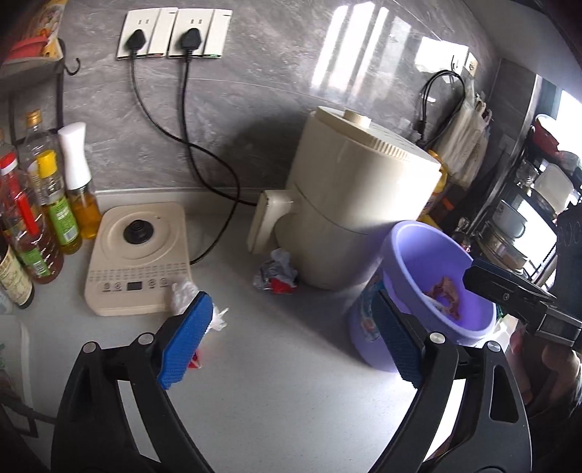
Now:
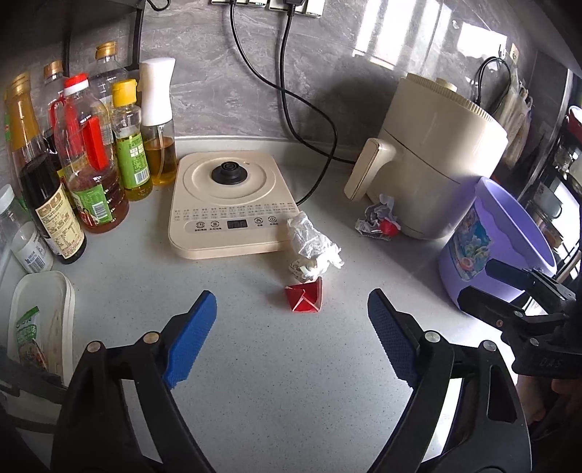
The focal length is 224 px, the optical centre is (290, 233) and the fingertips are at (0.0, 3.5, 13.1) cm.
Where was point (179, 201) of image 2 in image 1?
[95, 261]
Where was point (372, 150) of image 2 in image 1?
[263, 204]
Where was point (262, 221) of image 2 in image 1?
[154, 283]
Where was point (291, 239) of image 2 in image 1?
[172, 304]
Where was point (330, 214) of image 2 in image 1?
[232, 268]
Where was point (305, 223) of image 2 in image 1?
[185, 289]
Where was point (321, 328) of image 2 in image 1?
[200, 383]
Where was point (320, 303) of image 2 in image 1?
[200, 361]
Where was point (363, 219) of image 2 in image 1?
[259, 275]
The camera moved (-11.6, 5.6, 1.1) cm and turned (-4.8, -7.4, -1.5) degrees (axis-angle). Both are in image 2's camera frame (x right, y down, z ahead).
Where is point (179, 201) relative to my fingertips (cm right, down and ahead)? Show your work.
Match in image 1: (95, 261)
Lens distortion: too large to triangulate
Depth ≈ 27.0 cm
Right of the camera ≈ -14.7 cm
Down from the camera ≈ -4.2 cm
Offset = (right, down, depth) - fingertips = (-14.7, -4.2, 27.0) - (0.0, 3.5, 13.1) = (-14.7, -7.7, 13.9) cm
Between the fingers? no
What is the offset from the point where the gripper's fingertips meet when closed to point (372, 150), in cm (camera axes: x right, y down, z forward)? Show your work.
Match in image 1: (263, 204)
Lens distortion: too large to triangulate
Depth ≈ 29.7 cm
Right of the camera ≈ 12.1 cm
Down from the camera ≈ -12.2 cm
Offset = (right, down, depth) - fingertips = (12.1, -12.2, 29.7) - (0.0, 3.5, 13.1) = (12.1, -15.7, 16.6) cm
Between the fingers? no
